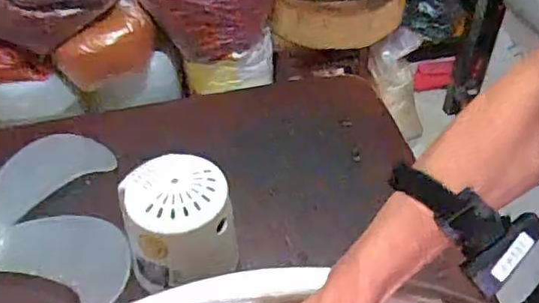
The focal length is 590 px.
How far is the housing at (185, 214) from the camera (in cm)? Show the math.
Edge pixels: (162, 155), (190, 282)
Physical span ≈ 14.3 cm
Span in the image = √((190 - 162)² + (282 - 155)²) = 130 px
Depth = focal length · physical span / span in the image = 590 · 14.3 / 130 = 64.9 cm
